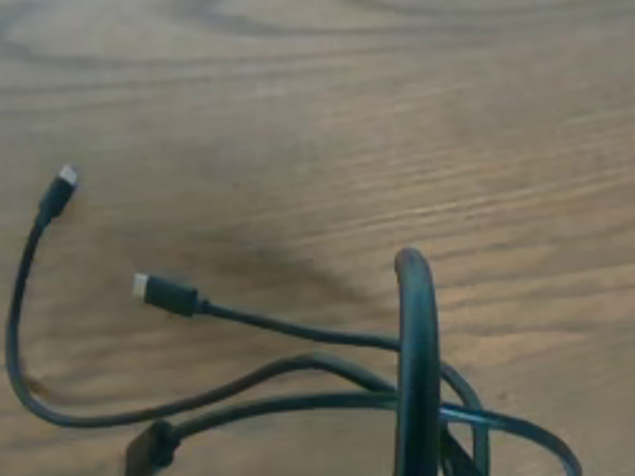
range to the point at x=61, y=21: 47.3 cm.
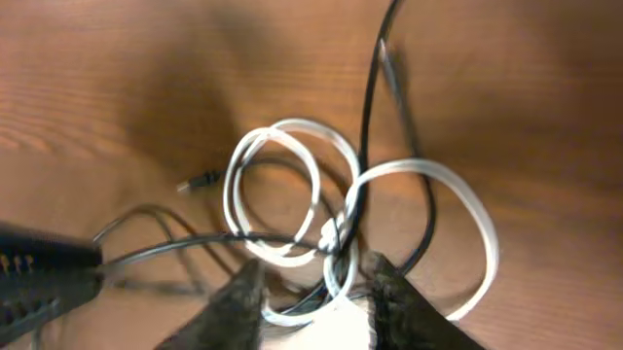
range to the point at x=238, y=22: 27.1 cm.
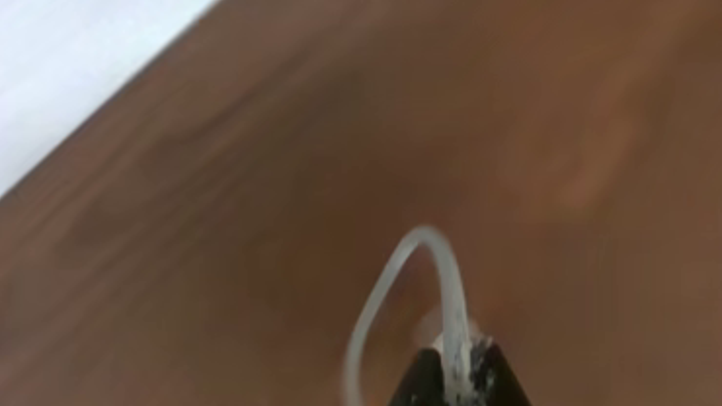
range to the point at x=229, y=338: 41.3 cm.
